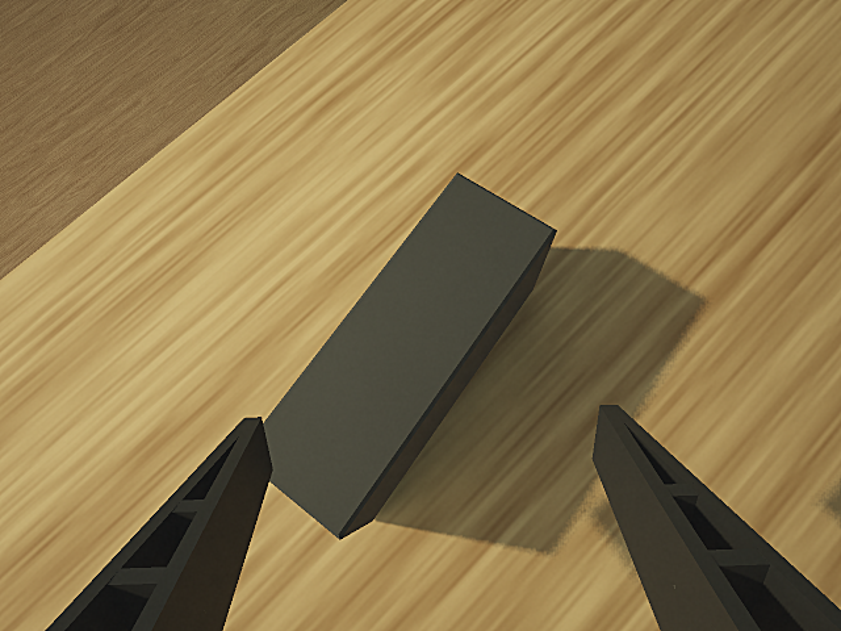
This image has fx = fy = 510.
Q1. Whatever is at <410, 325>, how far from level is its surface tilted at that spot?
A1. 0°

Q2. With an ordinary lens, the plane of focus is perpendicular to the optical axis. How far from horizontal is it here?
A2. 17°

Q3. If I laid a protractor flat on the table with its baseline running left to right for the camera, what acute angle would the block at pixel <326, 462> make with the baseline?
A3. 54°

